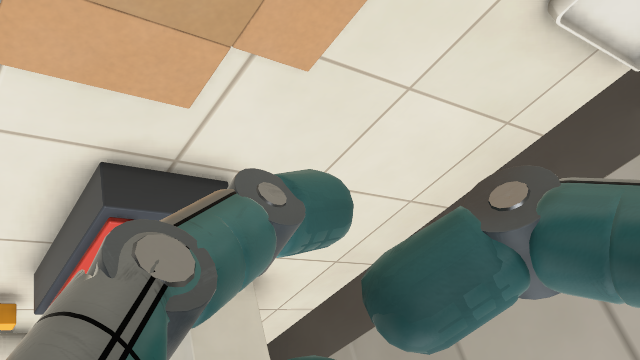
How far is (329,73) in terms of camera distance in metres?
0.45

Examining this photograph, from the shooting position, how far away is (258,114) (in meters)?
0.47

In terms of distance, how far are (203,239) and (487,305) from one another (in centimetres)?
4.6

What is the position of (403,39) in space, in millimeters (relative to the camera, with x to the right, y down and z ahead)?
(65, -109, 443)

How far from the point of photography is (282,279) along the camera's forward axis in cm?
76.7

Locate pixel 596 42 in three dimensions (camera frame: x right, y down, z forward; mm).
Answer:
(236, -118, 486)

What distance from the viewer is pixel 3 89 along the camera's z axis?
379 millimetres

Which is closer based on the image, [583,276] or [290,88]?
[583,276]

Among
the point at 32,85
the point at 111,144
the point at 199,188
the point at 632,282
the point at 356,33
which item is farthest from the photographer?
the point at 199,188

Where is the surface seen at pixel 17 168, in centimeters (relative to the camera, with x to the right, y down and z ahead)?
(-23.7, -0.9, 44.6)

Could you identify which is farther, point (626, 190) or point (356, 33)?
point (356, 33)

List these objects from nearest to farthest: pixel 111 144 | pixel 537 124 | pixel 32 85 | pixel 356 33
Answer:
pixel 32 85 → pixel 356 33 → pixel 111 144 → pixel 537 124

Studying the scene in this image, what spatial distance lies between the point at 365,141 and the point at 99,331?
48.6 centimetres

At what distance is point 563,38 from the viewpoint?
49.6 centimetres

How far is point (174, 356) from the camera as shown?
64.0 centimetres

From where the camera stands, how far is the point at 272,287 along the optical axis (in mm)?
781

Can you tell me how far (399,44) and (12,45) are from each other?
270 millimetres

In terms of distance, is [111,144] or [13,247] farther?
[13,247]

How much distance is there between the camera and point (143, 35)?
14.55 inches

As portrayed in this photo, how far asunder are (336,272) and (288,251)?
69.0cm

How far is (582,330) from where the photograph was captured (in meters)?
0.64

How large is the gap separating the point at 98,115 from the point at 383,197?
1.102 feet

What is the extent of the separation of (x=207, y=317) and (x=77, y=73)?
0.34 metres
